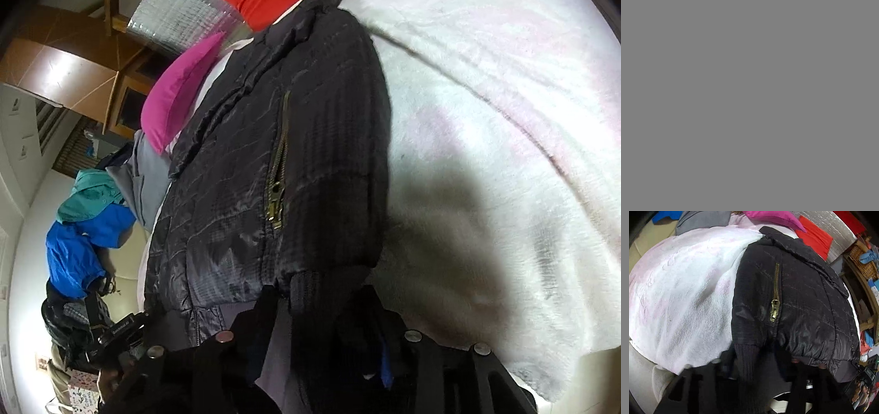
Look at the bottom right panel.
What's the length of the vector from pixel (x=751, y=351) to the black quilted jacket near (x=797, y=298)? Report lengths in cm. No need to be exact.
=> 12 cm.
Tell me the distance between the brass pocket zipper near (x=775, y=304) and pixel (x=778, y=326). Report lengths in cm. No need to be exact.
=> 3 cm.
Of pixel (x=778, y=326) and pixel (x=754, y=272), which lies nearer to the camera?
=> Pixel (x=778, y=326).
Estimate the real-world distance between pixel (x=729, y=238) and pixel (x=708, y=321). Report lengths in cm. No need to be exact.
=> 25 cm.
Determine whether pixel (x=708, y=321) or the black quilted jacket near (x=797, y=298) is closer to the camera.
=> Pixel (x=708, y=321).
